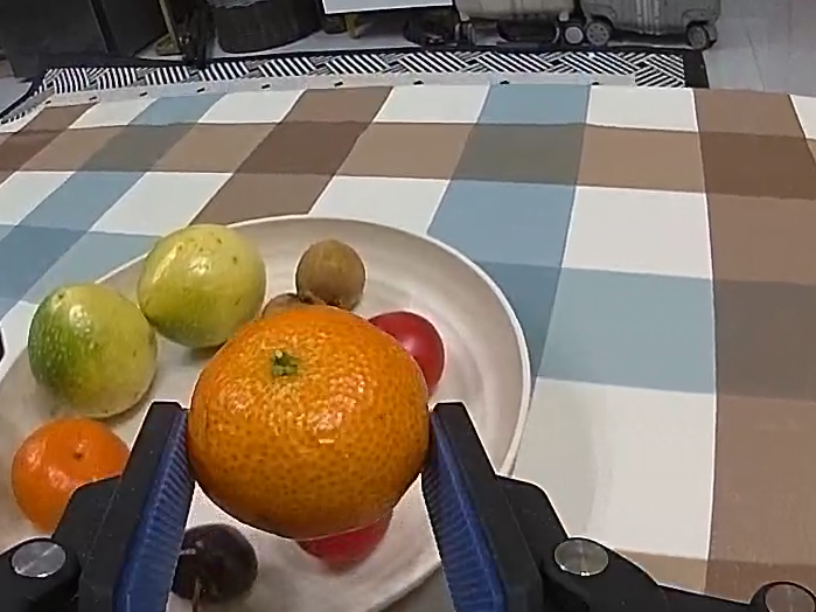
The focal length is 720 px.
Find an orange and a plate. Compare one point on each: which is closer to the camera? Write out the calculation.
Orange: at (307, 418), depth ≈ 10.7 cm
Plate: at (301, 603), depth ≈ 18.8 cm
Compare the depths: 10.7 < 18.8
Closer: orange
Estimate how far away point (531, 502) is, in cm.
8.9
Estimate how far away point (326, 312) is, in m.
0.122
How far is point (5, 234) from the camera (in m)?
0.423
